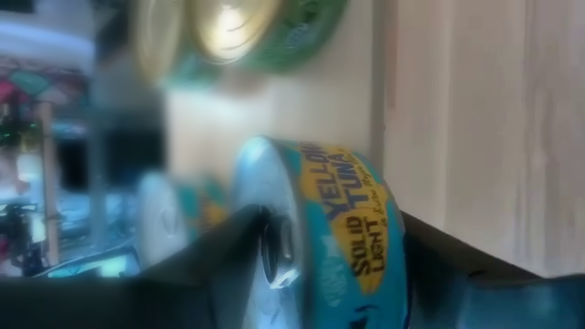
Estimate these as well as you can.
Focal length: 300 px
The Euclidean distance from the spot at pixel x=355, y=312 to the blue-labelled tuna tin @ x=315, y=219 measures 24 mm.
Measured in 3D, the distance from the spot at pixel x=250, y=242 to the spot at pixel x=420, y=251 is 46 mm.
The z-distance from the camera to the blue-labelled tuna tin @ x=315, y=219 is 73 mm.
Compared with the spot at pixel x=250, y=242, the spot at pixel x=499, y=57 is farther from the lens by 117 mm.
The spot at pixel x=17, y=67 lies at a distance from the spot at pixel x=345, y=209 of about 5701 mm.
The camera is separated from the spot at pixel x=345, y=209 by 76 mm.
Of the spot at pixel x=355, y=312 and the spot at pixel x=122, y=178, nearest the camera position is the spot at pixel x=355, y=312.
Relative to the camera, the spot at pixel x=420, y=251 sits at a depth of 76 mm.
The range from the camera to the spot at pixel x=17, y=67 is 4058 mm.
